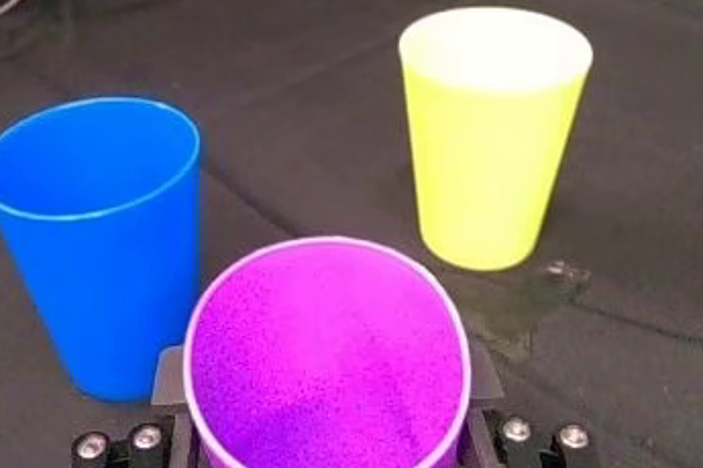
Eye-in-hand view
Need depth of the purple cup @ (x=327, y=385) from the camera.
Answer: About 0.194 m.
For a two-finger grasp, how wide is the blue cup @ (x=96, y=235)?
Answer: Around 0.054 m across.
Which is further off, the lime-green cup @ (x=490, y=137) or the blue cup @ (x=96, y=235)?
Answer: That's the lime-green cup.
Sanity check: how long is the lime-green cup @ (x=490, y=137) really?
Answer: Maybe 0.097 m.
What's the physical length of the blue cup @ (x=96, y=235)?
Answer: That's around 0.093 m.
